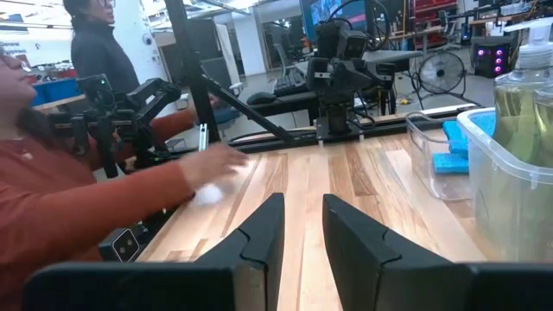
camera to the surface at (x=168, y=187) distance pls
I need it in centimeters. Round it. I'd say 46 centimeters.
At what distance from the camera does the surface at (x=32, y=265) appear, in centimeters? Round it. Estimated at 37 centimeters.
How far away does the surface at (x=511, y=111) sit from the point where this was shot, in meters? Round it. Roughly 0.28 meters.
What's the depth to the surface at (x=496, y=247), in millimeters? The camera is 297 millimeters from the surface at (x=496, y=247).
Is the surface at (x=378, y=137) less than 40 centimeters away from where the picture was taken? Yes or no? no
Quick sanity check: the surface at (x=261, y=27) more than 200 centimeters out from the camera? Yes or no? yes
